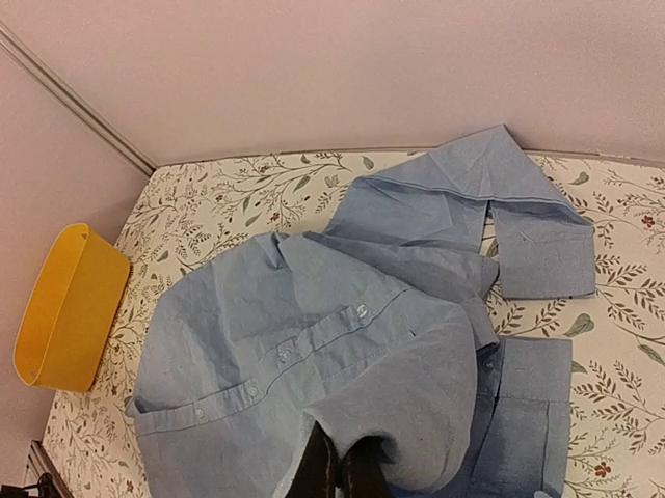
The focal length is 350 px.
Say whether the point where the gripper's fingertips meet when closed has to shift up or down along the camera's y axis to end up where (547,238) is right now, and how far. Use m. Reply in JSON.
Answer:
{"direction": "up", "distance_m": 0.062}

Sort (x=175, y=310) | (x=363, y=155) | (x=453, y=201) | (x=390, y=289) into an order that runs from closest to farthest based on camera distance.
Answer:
1. (x=390, y=289)
2. (x=453, y=201)
3. (x=175, y=310)
4. (x=363, y=155)

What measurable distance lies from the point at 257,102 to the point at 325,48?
0.159 metres

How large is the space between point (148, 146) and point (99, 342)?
43.8cm

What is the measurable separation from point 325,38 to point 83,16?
394mm

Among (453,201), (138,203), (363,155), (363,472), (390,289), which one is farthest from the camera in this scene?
(138,203)

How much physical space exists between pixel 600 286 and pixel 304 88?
0.407 meters

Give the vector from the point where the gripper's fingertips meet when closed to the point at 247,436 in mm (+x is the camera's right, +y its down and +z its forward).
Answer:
(-96, 153, 247)

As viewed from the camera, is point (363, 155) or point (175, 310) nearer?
point (175, 310)

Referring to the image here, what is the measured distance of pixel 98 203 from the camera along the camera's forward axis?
0.690 meters

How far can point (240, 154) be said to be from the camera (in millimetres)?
619

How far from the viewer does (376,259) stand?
37.9 centimetres

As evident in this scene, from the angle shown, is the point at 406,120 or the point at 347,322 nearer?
the point at 347,322

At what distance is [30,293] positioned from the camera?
55.6cm

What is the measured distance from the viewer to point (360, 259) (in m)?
0.387

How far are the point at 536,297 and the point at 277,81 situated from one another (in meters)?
0.393

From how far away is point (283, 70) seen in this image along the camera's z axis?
0.402 metres

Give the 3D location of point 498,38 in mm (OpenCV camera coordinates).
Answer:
(155, -198, 271)

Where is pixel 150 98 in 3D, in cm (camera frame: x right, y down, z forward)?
(-32.4, -26.3, 52.7)

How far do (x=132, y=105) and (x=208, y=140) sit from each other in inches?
6.82

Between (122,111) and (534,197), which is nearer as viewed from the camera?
(534,197)

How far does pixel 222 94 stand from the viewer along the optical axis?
47.8cm

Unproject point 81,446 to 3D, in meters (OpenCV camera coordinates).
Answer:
(-0.449, 0.355, 0.447)

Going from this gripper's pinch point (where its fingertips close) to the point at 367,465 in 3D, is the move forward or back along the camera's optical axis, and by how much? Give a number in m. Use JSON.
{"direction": "back", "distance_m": 0.027}

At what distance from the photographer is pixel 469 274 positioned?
33.2 cm

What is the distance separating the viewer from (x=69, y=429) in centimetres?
48.3

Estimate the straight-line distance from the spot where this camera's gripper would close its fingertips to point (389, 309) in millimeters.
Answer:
227
